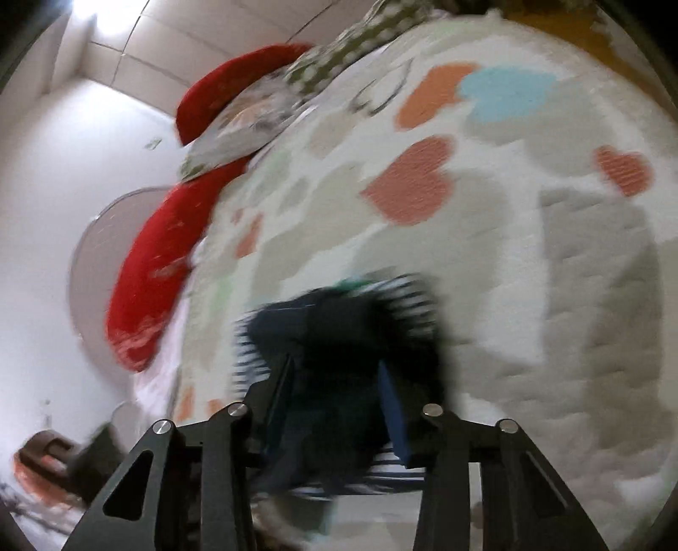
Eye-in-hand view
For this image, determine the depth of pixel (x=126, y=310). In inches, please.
27.6 inches
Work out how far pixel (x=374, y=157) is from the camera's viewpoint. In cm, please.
23.3 centimetres
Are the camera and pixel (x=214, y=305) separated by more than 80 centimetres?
no
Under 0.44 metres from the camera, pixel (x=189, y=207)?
no
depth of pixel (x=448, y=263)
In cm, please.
14.2 centimetres
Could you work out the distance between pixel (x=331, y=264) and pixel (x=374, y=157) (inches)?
4.7 inches
